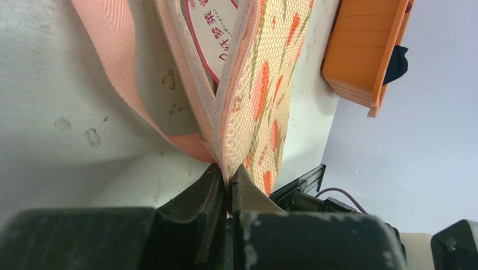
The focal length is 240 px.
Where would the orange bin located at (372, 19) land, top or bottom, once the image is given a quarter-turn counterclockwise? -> top
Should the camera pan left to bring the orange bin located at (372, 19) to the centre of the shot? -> no
